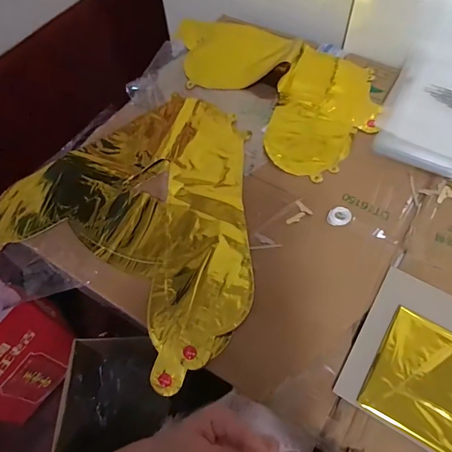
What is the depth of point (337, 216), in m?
0.48
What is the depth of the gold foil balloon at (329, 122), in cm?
59.2
